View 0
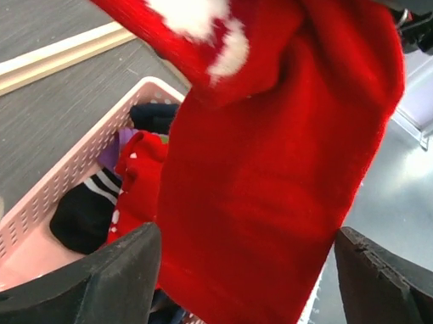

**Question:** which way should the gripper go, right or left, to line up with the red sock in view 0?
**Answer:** right

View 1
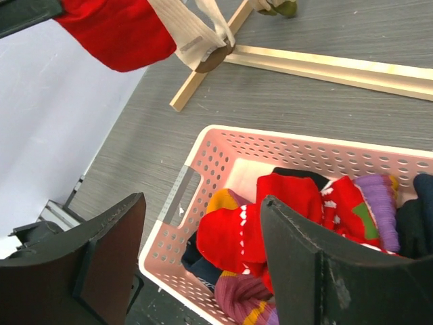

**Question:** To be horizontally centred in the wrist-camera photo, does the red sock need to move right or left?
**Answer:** right

